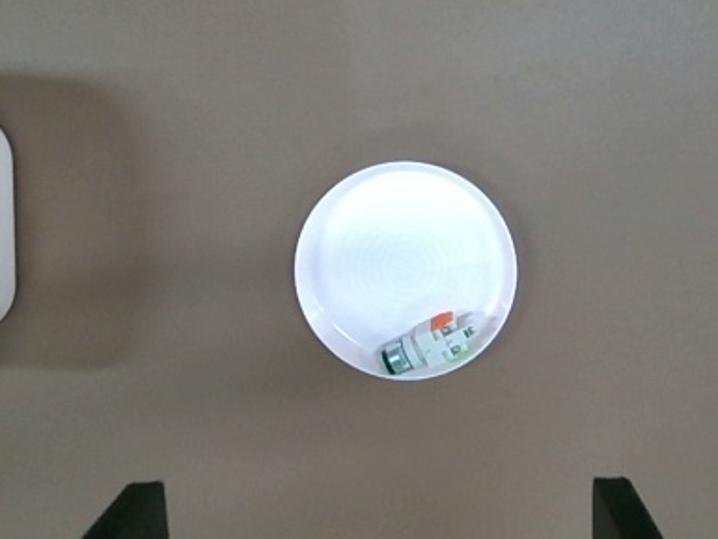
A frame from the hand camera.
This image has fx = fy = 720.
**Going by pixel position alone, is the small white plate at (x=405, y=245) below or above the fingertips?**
above

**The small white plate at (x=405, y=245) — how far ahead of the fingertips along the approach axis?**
44.1 cm

